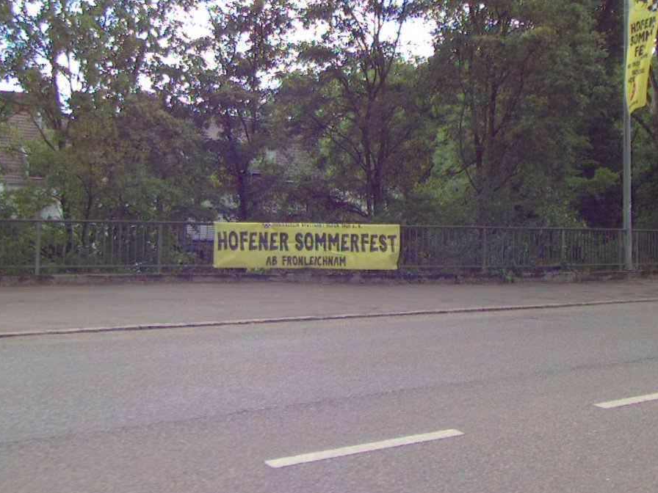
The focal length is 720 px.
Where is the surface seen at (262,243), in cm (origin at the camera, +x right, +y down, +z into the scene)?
(-138, -7, 1493)

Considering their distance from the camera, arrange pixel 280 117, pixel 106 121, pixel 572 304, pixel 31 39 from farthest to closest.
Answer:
1. pixel 280 117
2. pixel 31 39
3. pixel 106 121
4. pixel 572 304

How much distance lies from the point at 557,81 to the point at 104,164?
34.5 feet

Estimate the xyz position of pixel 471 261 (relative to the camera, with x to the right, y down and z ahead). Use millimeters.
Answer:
(3378, 340, 17688)

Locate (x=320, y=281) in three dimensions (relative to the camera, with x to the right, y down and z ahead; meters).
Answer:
(-0.17, 0.63, 13.78)

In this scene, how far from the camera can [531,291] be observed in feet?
43.9

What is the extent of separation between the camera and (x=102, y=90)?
17.8 metres

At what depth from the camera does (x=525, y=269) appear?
16.9 metres

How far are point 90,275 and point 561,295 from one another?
8.56 meters

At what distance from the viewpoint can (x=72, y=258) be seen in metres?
16.6

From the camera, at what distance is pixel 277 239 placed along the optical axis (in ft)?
49.3

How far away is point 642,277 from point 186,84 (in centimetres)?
1170

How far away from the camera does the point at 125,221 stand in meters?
16.0

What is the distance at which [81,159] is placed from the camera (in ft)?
50.5

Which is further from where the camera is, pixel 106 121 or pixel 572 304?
pixel 106 121

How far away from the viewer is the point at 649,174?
32976 mm

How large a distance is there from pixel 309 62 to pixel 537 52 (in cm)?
635

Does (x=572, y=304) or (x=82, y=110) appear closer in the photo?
(x=572, y=304)

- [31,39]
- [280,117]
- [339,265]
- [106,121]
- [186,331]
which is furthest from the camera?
[280,117]

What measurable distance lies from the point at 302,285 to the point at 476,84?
9.05 meters

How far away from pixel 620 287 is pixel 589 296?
199cm

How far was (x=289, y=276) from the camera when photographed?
14.6 metres

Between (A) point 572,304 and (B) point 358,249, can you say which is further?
(B) point 358,249
